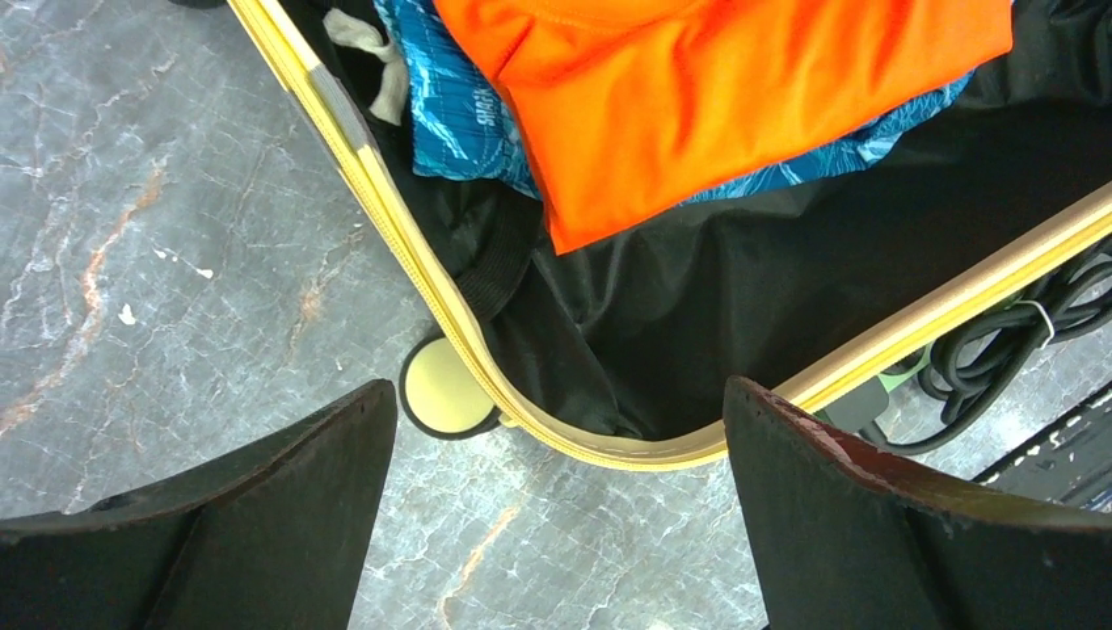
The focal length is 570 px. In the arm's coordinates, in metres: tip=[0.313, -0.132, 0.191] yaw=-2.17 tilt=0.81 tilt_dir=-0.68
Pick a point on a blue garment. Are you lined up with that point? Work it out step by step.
Blue garment: at (468, 147)
Where the gripper would land if it went straight down: (540, 338)
Offset right in the image ≈ -0.031 m
Offset up in the image ≈ 0.086 m
Image right, in the arm's axes = (cos(yaw), sin(yaw)) = (cos(-2.17), sin(-2.17)) = (-0.564, -0.826)
Image up, in the arm's axes = (-sin(yaw), cos(yaw)) = (0.826, -0.564)
Move = offset right · image right + offset up · image up = -0.031 · (-0.564, -0.826) + 0.086 · (0.826, -0.564) = (0.089, -0.023) m
New position = tip + move = (0.313, -0.132) + (0.089, -0.023) = (0.402, -0.155) m
Length of the move = √(0.089² + (-0.023)²) = 0.092 m
Lined up (within 0.02 m)? 0.092 ≥ 0.02, so no
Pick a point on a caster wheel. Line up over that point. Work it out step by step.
Caster wheel: at (450, 407)
Where the gripper would land if it went straight down: (540, 338)
Offset right in the image ≈ -0.043 m
Offset up in the image ≈ -0.034 m
Image right, in the arm's axes = (cos(yaw), sin(yaw)) = (cos(-2.17), sin(-2.17)) = (-0.564, -0.826)
Image up, in the arm's axes = (-sin(yaw), cos(yaw)) = (0.826, -0.564)
Move = offset right · image right + offset up · image up = -0.043 · (-0.564, -0.826) + (-0.034) · (0.826, -0.564) = (-0.004, 0.055) m
New position = tip + move = (0.313, -0.132) + (-0.004, 0.055) = (0.309, -0.077) m
Length of the move = √((-0.004)² + 0.055²) = 0.055 m
Lined up already (within 0.02 m)? 0.055 ≥ 0.02, so no
